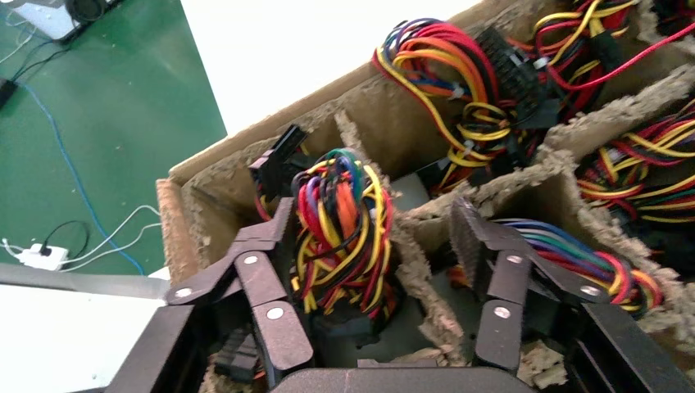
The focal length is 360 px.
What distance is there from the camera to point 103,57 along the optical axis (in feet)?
6.130

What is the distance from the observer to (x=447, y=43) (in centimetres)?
19.0

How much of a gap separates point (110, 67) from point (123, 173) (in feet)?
2.203

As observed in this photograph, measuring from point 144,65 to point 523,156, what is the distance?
203.6 centimetres

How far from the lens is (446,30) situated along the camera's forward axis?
0.629ft

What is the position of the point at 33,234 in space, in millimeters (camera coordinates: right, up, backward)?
(-1409, -151, -1575)

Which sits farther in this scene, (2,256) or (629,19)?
(2,256)

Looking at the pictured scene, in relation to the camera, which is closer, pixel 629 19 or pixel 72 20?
pixel 629 19

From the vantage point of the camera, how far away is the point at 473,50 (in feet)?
0.634

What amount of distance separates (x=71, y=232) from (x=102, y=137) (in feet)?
1.516

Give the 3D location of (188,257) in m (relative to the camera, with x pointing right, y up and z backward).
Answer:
(-0.082, -0.029, -0.181)

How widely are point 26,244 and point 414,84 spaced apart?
201.5 centimetres

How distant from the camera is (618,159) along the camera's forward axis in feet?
0.635

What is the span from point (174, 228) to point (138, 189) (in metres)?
1.568

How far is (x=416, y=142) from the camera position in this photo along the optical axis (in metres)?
0.268

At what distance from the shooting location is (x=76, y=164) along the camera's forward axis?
1.658 metres

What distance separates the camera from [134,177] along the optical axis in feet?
5.073

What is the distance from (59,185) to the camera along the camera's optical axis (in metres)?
1.639

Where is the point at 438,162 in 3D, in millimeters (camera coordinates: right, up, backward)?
(71, 31, -286)

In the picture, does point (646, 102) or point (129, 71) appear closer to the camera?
point (646, 102)

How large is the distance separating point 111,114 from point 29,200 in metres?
0.540
